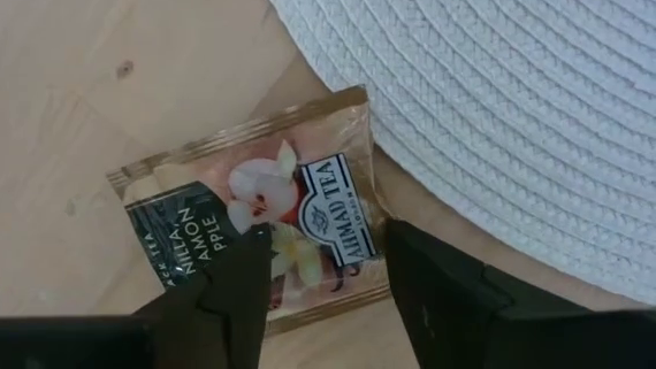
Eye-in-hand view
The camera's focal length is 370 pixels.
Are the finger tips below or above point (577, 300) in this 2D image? above
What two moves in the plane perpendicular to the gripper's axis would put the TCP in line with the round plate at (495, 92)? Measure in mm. right by 48 millimetres; up by 39 millimetres
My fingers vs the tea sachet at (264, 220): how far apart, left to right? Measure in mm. left by 18 millimetres
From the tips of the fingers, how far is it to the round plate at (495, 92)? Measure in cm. 6.3 centimetres
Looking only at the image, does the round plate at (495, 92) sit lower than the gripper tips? no
